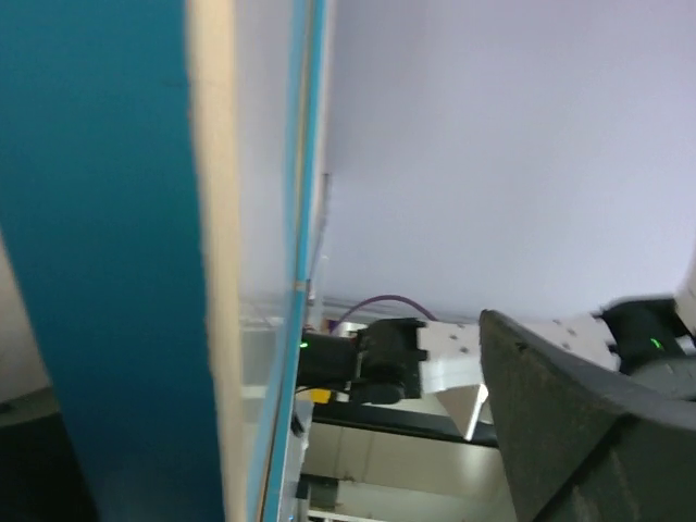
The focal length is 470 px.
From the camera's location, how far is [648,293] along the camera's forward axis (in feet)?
2.734

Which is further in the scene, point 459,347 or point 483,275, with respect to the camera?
point 483,275

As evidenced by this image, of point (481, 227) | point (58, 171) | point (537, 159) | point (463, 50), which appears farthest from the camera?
point (481, 227)

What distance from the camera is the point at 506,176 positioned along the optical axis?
2.350ft

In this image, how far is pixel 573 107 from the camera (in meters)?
0.638

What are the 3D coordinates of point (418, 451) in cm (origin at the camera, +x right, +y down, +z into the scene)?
(59.9, 163.1, 400.3)

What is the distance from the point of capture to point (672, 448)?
6.1cm

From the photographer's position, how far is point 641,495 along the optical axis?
68 mm

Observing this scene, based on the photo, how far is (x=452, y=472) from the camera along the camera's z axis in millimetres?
3863

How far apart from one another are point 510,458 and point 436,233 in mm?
696

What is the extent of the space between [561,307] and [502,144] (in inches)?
14.32

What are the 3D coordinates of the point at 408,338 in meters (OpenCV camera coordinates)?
(0.065, 0.084, 0.509)

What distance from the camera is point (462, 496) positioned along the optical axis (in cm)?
374.5

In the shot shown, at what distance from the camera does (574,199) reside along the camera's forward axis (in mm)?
729

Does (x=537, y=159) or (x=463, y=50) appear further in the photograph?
(x=537, y=159)

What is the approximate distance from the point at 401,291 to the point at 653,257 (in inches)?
16.97

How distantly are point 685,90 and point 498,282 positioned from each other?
39.6cm

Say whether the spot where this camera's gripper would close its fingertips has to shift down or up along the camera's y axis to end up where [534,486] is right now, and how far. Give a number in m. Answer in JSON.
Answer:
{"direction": "down", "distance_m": 0.032}

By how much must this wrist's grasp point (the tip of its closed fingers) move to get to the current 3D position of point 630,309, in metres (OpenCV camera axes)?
(0.299, 0.032, 0.344)

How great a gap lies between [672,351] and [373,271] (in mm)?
507

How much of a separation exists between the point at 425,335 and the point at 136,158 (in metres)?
0.484

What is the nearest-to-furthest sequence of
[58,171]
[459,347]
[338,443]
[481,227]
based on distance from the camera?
1. [58,171]
2. [459,347]
3. [481,227]
4. [338,443]

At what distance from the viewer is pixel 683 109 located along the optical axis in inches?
24.55

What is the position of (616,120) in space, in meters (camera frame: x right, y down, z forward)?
(0.369, -0.194, 0.642)

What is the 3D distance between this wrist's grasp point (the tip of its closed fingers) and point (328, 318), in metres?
0.773

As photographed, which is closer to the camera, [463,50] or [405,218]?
[463,50]

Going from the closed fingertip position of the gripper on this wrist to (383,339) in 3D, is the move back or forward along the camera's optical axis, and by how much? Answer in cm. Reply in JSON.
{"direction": "forward", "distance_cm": 36.3}
